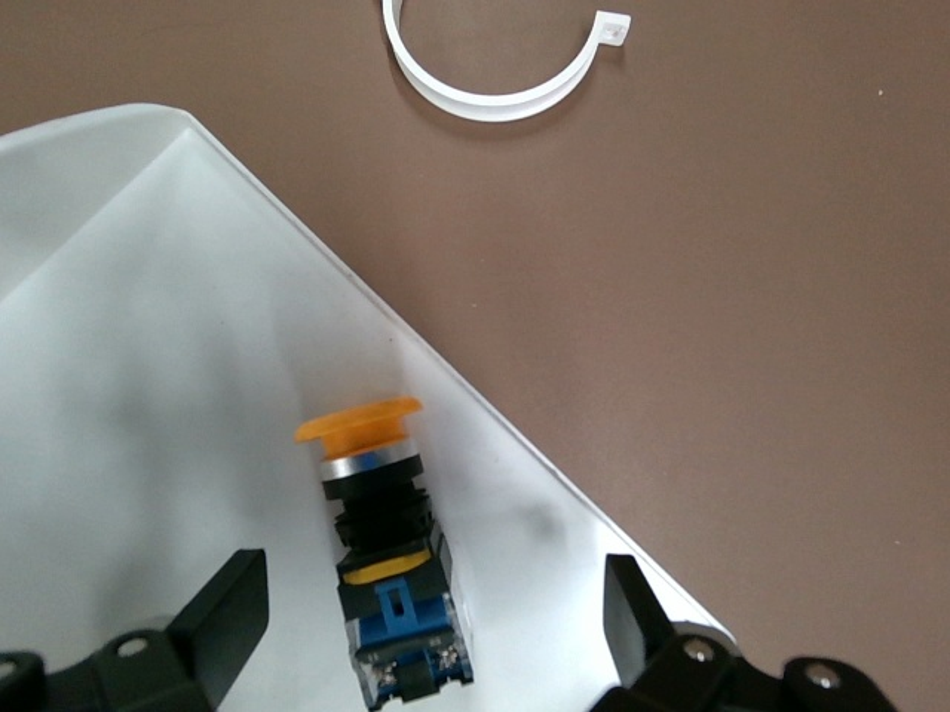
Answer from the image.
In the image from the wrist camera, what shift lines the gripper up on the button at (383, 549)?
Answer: left by 0.6 inches, up by 0.4 inches
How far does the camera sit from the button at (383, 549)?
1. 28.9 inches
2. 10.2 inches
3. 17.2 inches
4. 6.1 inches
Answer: 4
